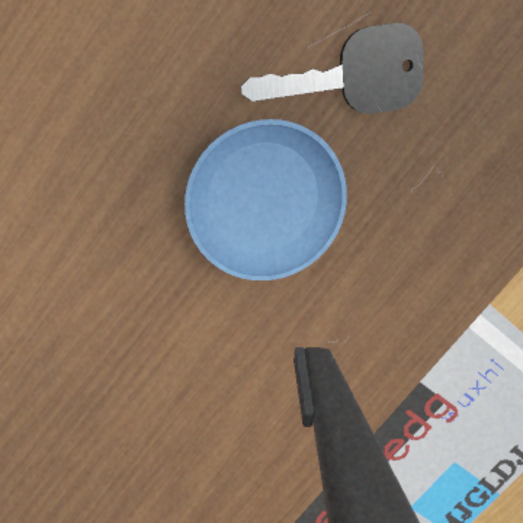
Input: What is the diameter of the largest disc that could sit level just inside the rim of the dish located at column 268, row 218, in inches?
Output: 2.1 inches
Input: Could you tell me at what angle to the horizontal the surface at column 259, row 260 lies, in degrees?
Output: 38 deg
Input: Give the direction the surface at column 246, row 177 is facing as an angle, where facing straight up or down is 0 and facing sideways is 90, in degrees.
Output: 0 deg
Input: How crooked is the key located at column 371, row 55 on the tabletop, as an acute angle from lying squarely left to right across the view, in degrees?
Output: 6 deg
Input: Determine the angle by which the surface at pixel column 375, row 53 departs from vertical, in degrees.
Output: 90 deg
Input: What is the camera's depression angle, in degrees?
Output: 68 deg
